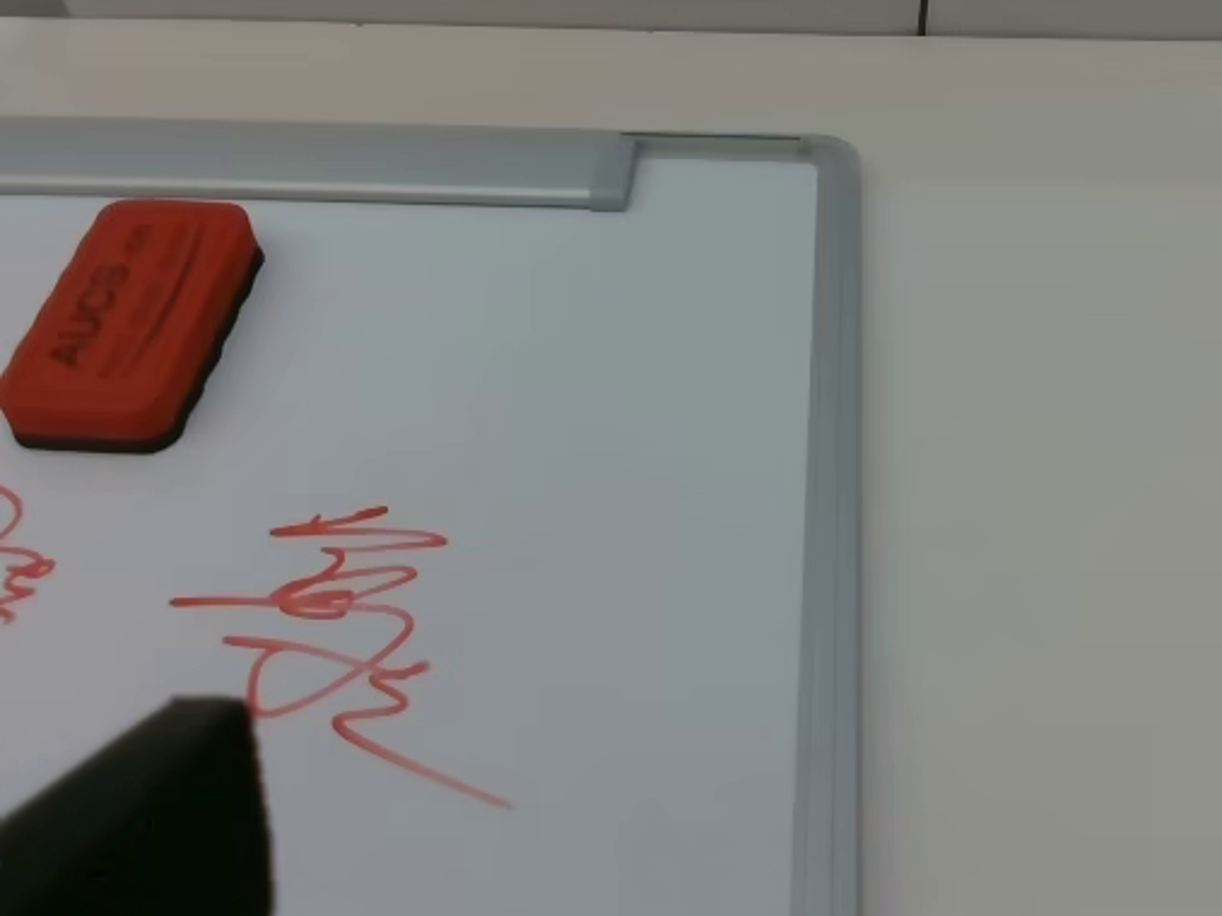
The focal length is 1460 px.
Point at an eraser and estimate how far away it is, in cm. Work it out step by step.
Position in the image: (126, 324)
Edges: (54, 287), (213, 367)
Apparent size = √((213 − 54)² + (367 − 287)²) = 178 px
Actual size ≈ 6.3 cm
Depth = focal length × actual size / apparent size = 1460 × 6.3 / 178 = 51.7 cm
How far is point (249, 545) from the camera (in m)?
0.46
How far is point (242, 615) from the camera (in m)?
0.44
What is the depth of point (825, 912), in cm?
37.2
